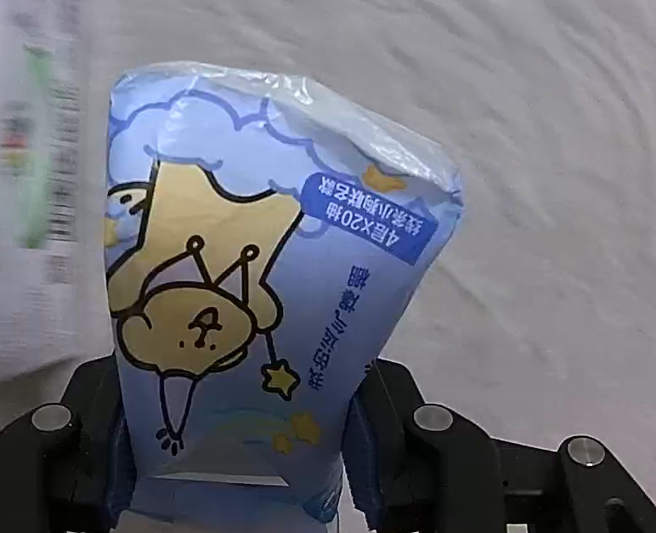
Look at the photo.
In this photo, of the spot at pixel <290, 278> and the white-draped desk at <542, 82>, the more distant one is the white-draped desk at <542, 82>.
As far as I can tell, the spot at pixel <229, 121> is 7 cm from the camera.
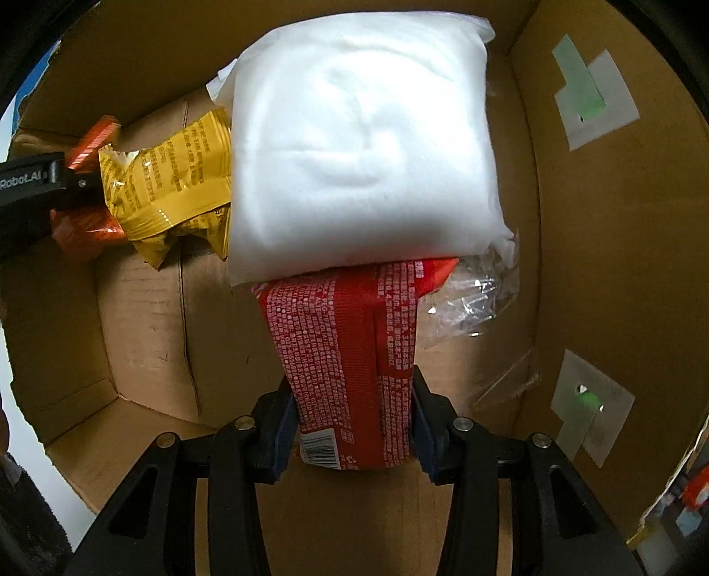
In this photo, of the white pack at <364, 146> and the spot at pixel <510, 159>, the more distant one is the spot at pixel <510, 159>.
As far as I can tell, the red snack bag at <349, 346> is 8 cm from the camera.
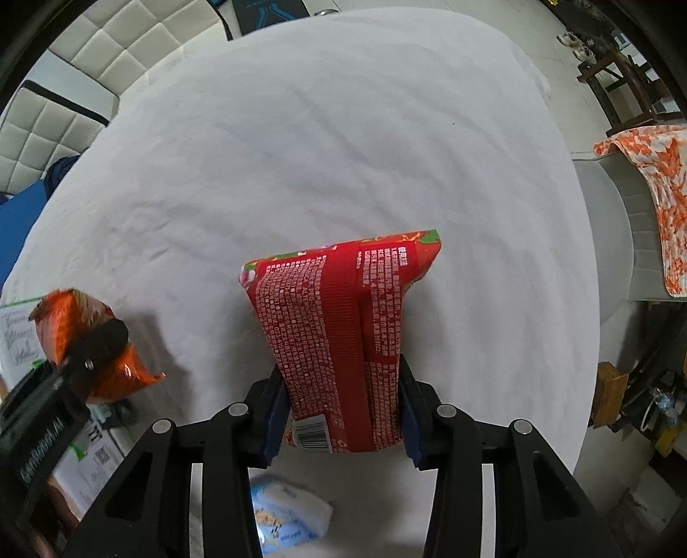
In this photo, of the spot at pixel <560, 298> and the red bag at <339, 335>, the more distant one is the spot at pixel <560, 298>.
As far as I can tell, the spot at pixel <270, 243> is 14 cm from the camera.
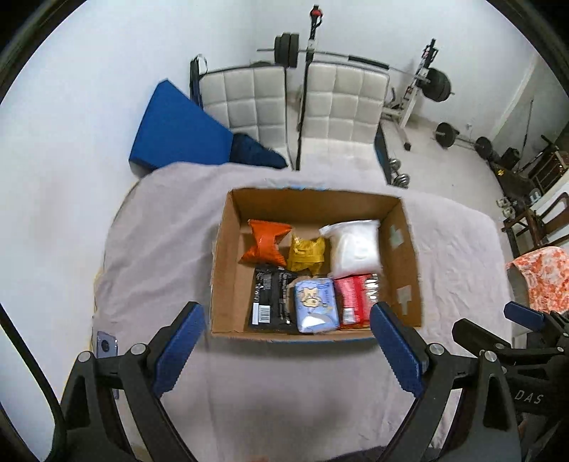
As far as I can tell, the pale cloth at <153, 231> is 43 cm from the camera.
